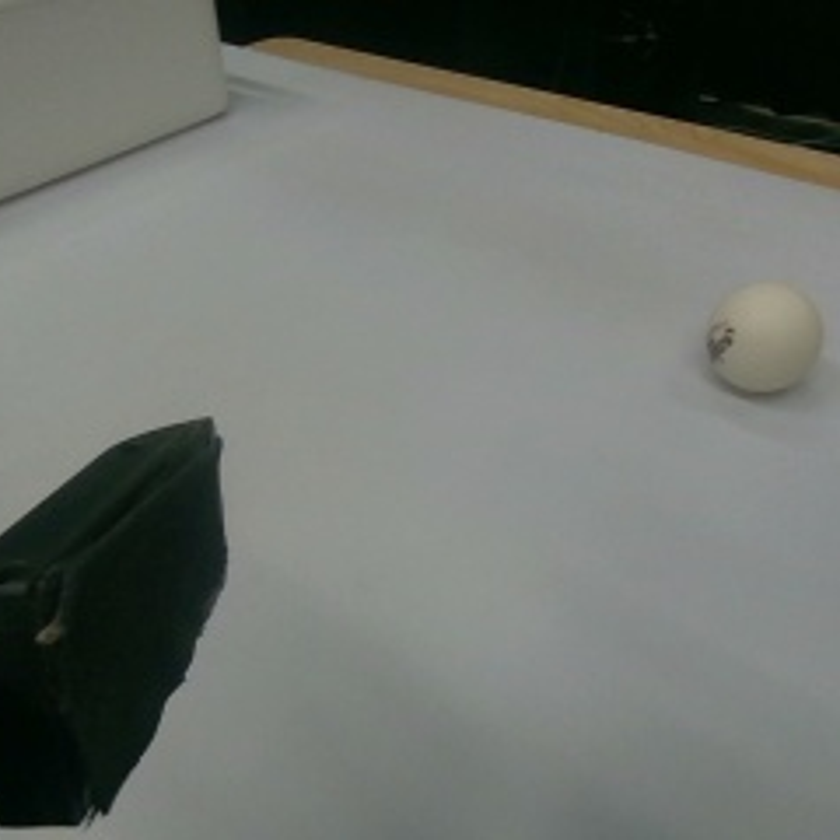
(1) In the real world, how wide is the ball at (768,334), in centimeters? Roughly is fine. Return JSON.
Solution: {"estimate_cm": 4}
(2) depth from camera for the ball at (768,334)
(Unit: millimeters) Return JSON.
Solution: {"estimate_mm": 262}
